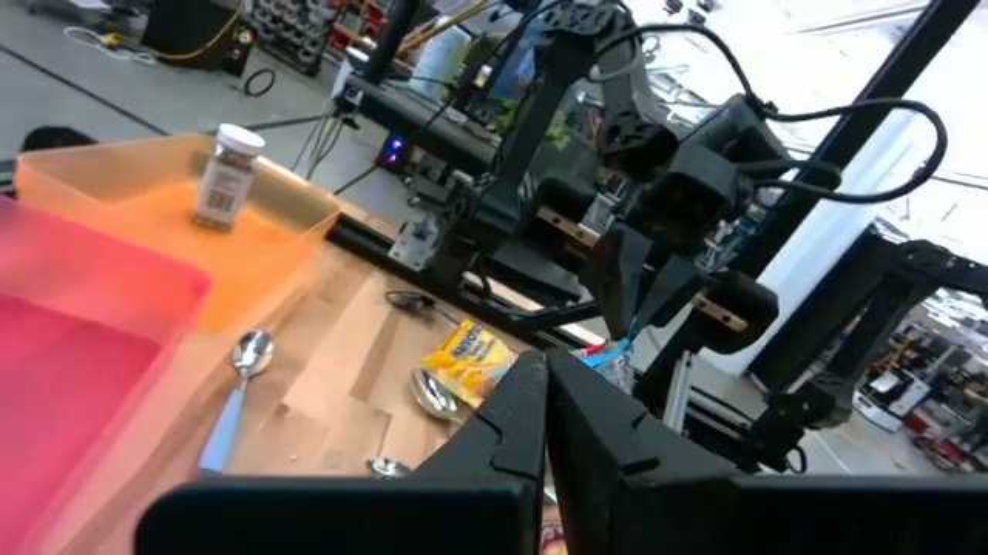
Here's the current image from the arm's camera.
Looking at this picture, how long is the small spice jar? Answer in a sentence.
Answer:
The length of the small spice jar is about 4.5 in.
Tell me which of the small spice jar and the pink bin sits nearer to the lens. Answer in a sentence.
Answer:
Between the small spice jar and the pink bin, the one closer to the camera is the pink bin.
